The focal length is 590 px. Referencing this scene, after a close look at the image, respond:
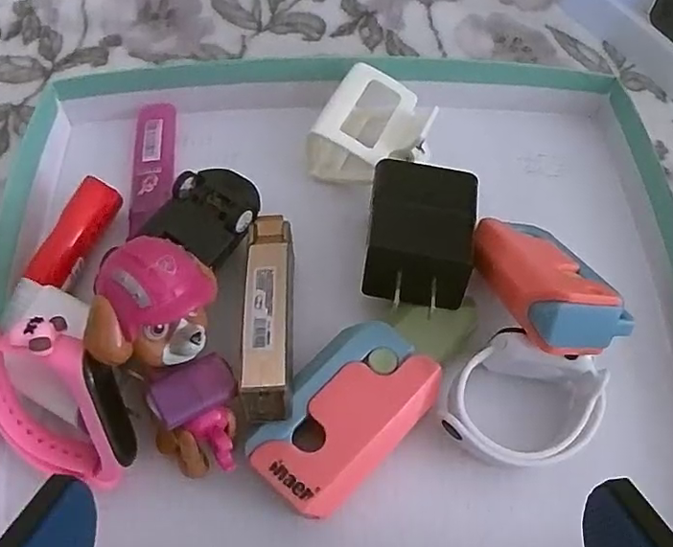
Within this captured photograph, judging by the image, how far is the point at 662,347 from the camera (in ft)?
0.76

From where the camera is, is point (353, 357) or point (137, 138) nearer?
point (353, 357)

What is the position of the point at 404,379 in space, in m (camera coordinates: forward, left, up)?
(0.199, -0.023, -0.036)

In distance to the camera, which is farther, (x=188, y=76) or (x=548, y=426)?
(x=188, y=76)

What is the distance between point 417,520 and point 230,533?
6.6cm

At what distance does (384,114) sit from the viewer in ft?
0.84

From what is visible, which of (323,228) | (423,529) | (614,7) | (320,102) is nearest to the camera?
(423,529)

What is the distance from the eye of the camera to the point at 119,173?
0.870ft

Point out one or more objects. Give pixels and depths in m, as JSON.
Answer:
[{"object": "cardboard box", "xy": [267, 308], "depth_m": 0.198}, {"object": "black toy car", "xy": [202, 215], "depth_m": 0.227}, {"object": "black charger", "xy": [421, 239], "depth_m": 0.207}]

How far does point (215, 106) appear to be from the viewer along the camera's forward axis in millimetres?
282

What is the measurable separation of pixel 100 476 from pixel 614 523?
0.17 meters

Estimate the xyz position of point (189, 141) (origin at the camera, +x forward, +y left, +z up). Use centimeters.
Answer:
(27.5, 7.1, 6.5)

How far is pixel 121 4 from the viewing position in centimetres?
32.2

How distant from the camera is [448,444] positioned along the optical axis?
0.21 metres

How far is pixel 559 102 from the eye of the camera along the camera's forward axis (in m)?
0.29

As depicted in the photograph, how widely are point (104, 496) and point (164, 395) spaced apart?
0.06 meters

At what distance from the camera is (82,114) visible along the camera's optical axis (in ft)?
0.90

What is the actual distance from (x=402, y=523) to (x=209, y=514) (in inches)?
2.70
